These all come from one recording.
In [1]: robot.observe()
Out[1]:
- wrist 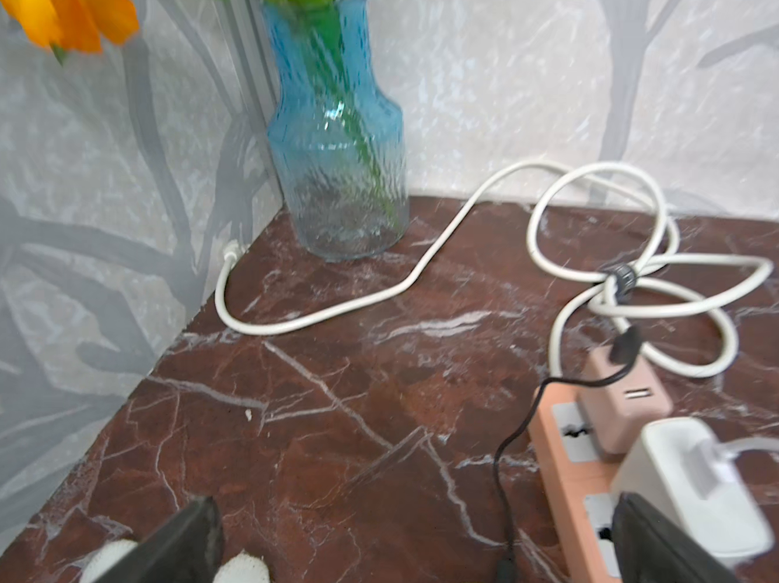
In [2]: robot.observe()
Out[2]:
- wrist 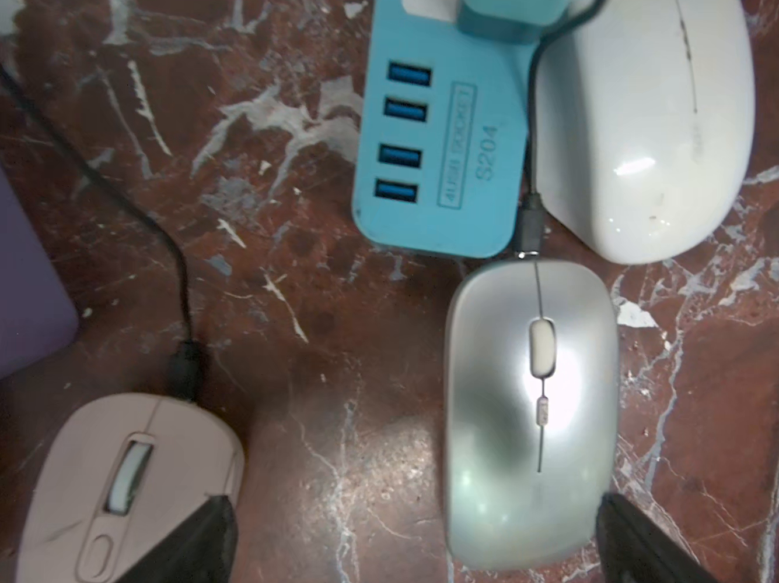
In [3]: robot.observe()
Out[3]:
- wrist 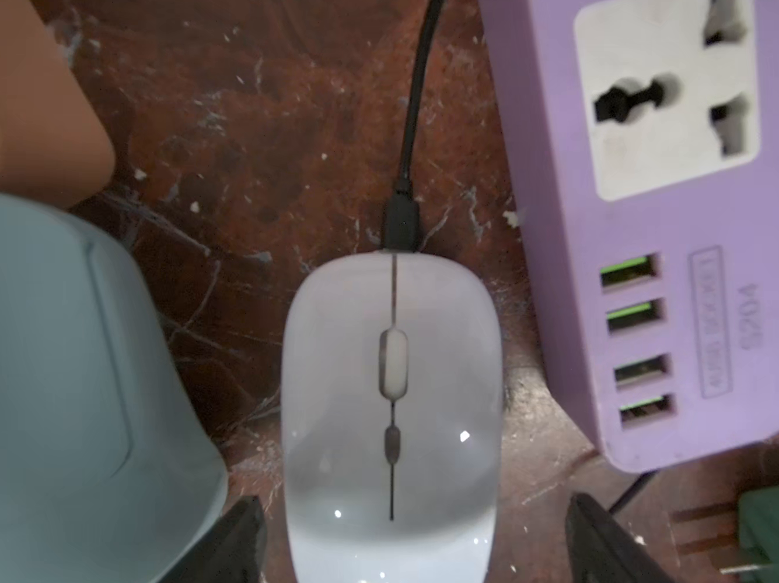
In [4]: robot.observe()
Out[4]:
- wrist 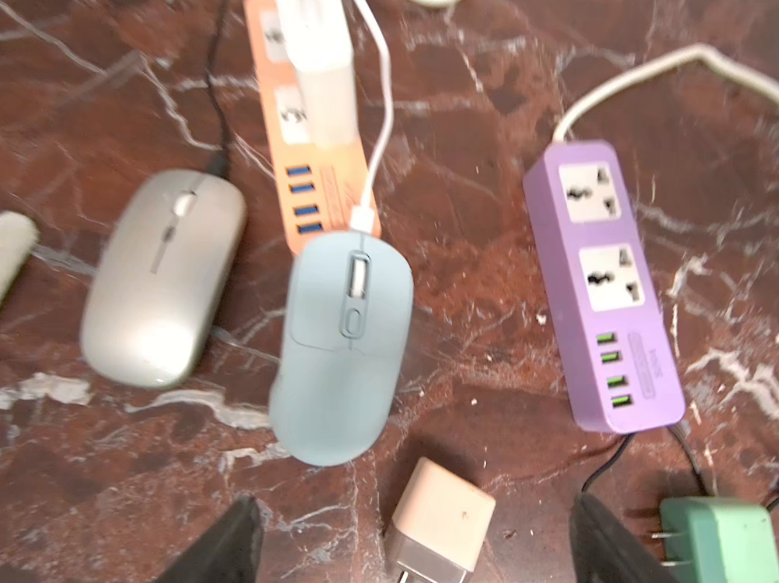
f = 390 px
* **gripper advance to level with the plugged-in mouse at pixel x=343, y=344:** 3.2 inches
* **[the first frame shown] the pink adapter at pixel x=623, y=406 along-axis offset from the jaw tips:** 3.0 inches
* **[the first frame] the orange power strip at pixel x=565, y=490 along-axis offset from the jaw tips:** 2.8 inches
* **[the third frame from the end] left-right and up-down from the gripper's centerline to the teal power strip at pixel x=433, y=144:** right: 0.2 inches and up: 2.8 inches
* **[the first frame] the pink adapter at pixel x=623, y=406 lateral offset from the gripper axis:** right: 3.7 inches
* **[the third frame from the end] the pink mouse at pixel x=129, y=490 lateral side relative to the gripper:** left
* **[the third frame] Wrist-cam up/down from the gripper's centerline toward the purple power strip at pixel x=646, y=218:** up
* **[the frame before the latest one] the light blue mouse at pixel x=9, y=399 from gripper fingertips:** 3.2 inches
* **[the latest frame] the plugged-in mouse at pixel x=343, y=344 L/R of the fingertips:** left
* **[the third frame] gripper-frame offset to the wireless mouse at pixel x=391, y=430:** left: 0.2 inches, up: 0.7 inches and forward: 0.4 inches
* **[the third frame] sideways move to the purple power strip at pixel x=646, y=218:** right: 1.9 inches
